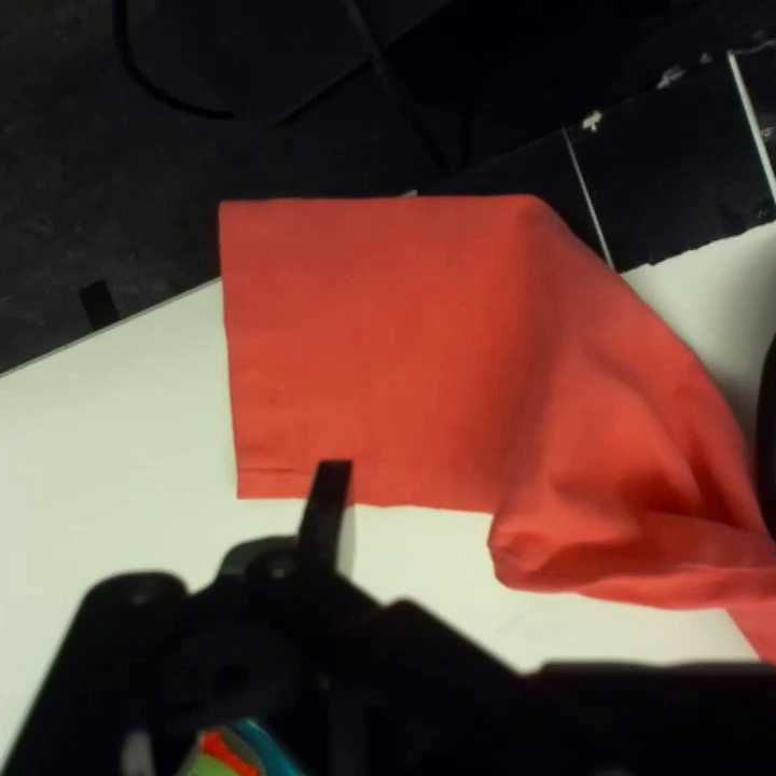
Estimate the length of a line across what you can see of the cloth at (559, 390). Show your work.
True span ≈ 10.1 cm
Edges: (503, 582), (599, 259)
Apparent span = √((599 − 503)² + (582 − 259)²) = 337 px
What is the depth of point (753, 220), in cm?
23.5
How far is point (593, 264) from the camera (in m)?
0.23
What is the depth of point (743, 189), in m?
0.23
